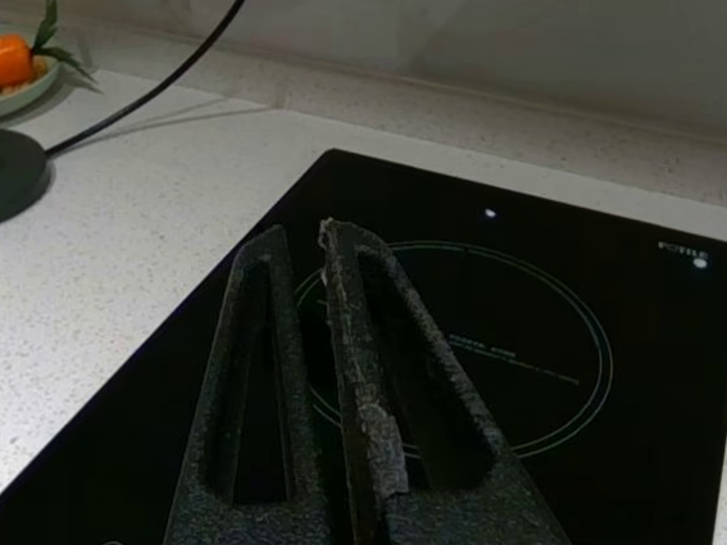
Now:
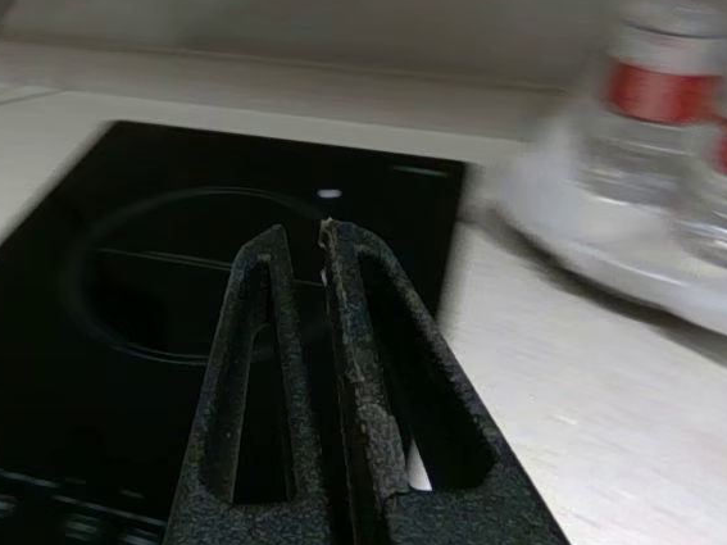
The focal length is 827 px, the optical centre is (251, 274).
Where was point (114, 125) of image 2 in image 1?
[334, 154]
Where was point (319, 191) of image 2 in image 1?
[563, 261]
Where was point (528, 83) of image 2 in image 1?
out of view
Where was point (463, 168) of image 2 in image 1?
out of view
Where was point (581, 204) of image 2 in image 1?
out of view
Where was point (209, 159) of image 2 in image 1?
[436, 206]
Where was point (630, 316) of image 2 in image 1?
out of view
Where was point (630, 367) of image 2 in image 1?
out of view
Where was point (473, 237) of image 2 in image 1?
out of view
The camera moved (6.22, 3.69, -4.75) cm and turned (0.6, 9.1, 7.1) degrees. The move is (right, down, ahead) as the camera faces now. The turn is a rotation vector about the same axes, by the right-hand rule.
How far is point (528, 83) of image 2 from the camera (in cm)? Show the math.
Match in image 1: out of view, so can't triangulate
Depth by eye ≈ 63.5 cm
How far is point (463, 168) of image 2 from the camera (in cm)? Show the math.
Match in image 1: out of view, so can't triangulate
Depth by eye ≈ 61.2 cm
